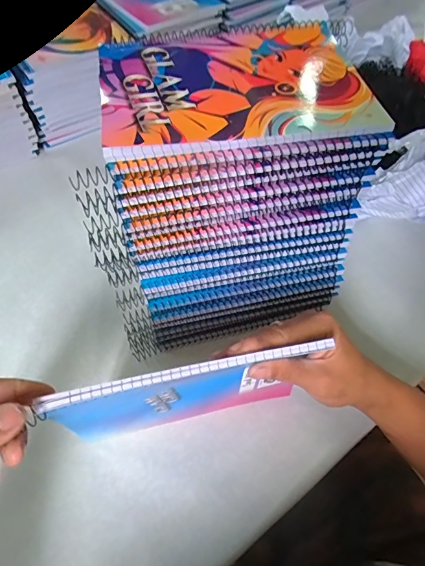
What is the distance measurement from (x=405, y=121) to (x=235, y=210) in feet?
1.079

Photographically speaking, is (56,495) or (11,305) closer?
(56,495)

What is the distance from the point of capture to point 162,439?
0.367 metres

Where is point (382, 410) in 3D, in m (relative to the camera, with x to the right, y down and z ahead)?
(0.135, 0.101, 0.310)

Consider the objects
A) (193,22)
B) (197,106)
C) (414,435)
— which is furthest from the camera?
(193,22)

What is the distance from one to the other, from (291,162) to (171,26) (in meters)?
0.472

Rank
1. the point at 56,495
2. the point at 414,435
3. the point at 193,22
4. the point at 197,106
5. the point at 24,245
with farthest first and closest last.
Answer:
the point at 193,22 > the point at 24,245 > the point at 56,495 > the point at 414,435 > the point at 197,106

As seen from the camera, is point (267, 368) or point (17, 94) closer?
point (267, 368)

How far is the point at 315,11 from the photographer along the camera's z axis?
551 millimetres

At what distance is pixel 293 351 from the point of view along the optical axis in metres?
0.263

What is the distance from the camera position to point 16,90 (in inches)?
19.93

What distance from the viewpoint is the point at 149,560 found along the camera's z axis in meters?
0.312

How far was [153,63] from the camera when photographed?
0.307 meters

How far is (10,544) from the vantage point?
32.0cm

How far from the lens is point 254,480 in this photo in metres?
0.345

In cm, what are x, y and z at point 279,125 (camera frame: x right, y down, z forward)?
(4.5, -10.6, 26.4)

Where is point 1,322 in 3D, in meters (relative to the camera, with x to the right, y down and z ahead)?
(-0.232, 0.043, 0.430)

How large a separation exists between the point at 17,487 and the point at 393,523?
1.246 ft

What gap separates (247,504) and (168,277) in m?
0.207

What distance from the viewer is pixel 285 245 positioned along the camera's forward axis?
13.81 inches

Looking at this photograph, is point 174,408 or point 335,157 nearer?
point 335,157

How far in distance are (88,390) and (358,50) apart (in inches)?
22.56

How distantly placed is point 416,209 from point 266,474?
1.159 feet
